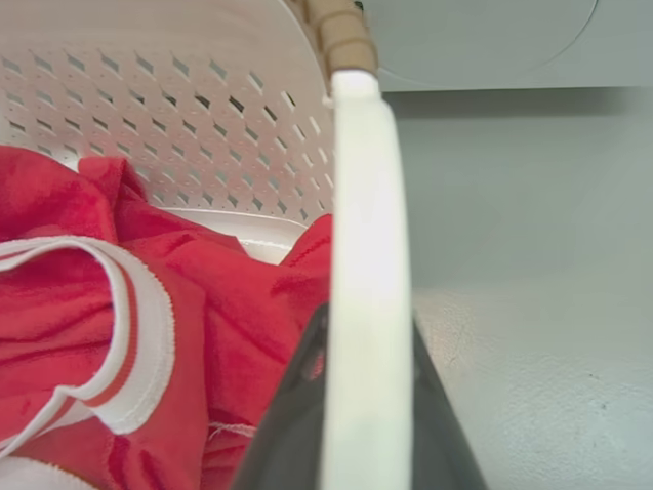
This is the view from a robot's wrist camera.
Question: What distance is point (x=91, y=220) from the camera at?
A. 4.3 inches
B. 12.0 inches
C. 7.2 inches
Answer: C.

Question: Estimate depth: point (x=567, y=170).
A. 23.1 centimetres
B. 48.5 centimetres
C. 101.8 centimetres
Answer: A.

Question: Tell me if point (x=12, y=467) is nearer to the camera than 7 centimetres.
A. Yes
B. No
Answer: B.

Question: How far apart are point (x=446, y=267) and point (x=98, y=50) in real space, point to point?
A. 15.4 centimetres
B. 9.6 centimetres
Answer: A.

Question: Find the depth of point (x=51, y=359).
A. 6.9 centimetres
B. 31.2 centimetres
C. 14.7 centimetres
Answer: C.

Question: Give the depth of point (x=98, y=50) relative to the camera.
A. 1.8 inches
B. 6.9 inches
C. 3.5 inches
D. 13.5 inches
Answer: B.

